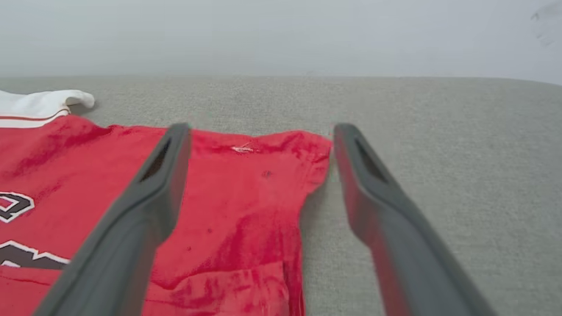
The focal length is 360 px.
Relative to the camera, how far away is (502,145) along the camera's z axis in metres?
0.32

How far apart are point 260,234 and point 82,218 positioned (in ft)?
0.45

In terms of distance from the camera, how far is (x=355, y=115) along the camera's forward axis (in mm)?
361

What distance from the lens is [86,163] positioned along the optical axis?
1.021ft

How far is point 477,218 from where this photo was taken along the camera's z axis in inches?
10.39

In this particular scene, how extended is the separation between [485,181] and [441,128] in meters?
0.07

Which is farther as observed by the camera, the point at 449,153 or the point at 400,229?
the point at 449,153

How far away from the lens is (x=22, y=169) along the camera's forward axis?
0.30m

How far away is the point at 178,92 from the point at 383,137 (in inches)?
9.24

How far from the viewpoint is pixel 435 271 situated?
6.9 centimetres

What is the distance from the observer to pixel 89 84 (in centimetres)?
44.8

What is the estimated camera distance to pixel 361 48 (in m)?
0.58

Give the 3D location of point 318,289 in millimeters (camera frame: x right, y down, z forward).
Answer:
(22, 78, 227)

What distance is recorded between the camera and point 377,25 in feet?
1.83

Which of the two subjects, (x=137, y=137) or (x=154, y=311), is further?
(x=137, y=137)

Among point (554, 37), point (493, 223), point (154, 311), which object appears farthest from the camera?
point (554, 37)

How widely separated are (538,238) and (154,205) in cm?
26.6

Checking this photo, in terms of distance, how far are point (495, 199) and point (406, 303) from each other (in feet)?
0.82

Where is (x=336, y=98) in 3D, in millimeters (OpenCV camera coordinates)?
(60, -65, 391)

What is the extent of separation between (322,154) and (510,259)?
0.455 feet

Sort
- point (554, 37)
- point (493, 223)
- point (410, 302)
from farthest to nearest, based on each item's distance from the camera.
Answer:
point (554, 37) → point (493, 223) → point (410, 302)

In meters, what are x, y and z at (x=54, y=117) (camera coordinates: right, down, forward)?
(-0.236, -0.041, 0.354)

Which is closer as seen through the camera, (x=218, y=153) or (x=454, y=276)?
(x=454, y=276)
